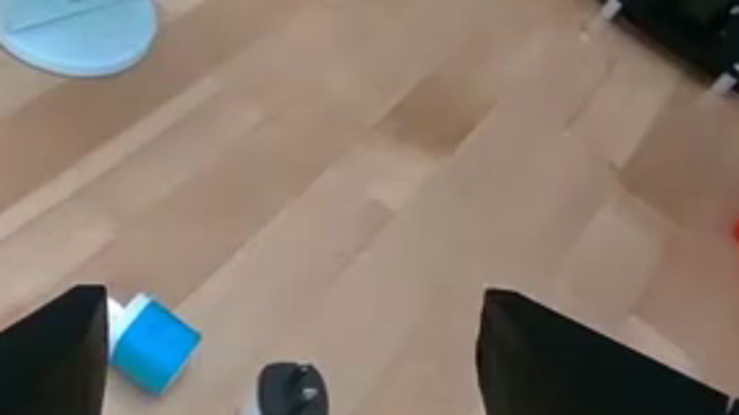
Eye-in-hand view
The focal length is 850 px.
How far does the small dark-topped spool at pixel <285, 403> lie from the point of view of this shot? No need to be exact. 36 cm.
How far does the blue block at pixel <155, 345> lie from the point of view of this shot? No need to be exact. 35 cm.
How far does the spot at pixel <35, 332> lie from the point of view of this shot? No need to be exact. 8 cm.
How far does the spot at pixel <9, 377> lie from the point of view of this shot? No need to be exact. 7 cm.
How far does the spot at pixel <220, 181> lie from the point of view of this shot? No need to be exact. 47 cm.
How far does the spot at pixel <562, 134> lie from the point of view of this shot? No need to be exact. 63 cm.
